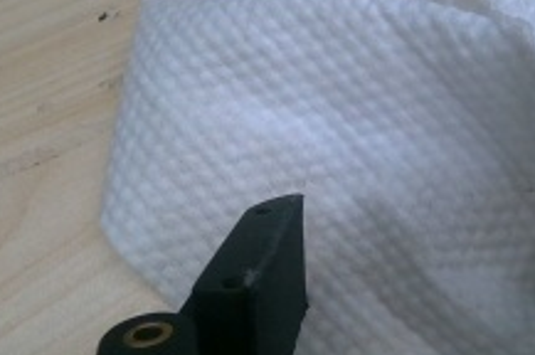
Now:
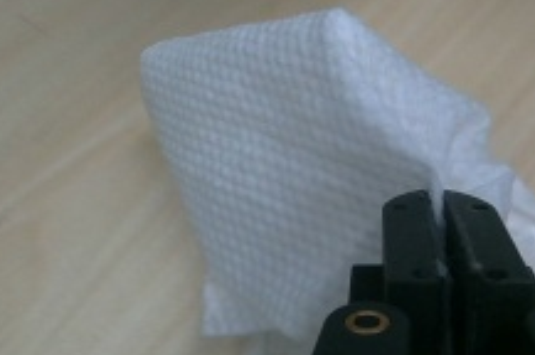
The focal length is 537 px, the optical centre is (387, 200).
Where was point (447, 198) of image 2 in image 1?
on the gripper
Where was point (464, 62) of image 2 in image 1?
out of view
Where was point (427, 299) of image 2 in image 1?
on the gripper
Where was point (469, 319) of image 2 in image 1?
on the gripper
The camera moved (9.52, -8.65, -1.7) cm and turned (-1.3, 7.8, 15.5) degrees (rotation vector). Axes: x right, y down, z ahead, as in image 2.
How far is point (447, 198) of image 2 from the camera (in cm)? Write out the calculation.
Same point in image 1: it moves with the camera, so can't triangulate
Estimated depth: about 11.2 cm
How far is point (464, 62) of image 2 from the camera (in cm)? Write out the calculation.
Same point in image 1: out of view, so can't triangulate
Estimated depth: about 20.9 cm
